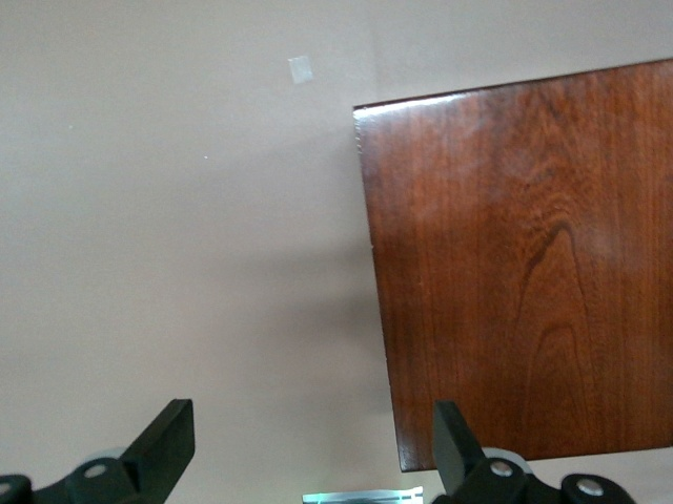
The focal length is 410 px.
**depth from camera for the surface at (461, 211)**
33.2 centimetres

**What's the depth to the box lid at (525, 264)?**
34.1 centimetres

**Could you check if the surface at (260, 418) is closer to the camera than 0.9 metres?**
Yes

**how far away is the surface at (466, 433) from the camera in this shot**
12.1 centimetres

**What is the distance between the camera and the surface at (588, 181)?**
32.2 centimetres

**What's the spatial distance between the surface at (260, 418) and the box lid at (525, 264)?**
47.0 centimetres

